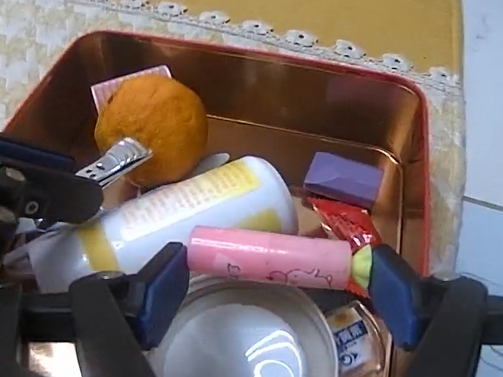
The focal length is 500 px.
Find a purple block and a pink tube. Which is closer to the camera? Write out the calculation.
Purple block: at (337, 178), depth ≈ 24.3 cm
Pink tube: at (237, 253), depth ≈ 14.2 cm
Depths: 14.2 < 24.3
Closer to the camera: pink tube
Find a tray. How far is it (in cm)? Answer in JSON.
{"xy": [282, 109], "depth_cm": 26.6}
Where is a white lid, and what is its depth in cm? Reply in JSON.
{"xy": [252, 337], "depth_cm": 16.9}
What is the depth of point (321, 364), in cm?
15.6
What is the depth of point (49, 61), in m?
0.328
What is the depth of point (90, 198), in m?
0.170
